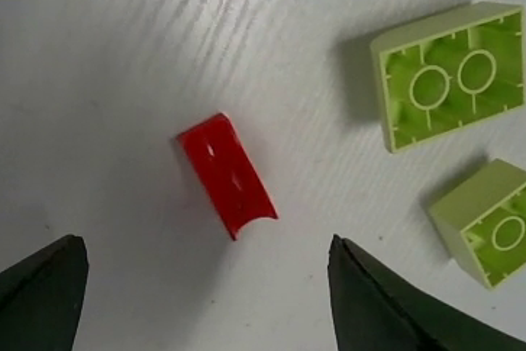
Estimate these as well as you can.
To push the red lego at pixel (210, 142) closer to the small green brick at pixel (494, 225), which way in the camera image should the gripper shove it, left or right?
right

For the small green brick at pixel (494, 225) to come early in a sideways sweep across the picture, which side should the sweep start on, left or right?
right

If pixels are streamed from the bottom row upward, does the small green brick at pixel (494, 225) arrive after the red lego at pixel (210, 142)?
no

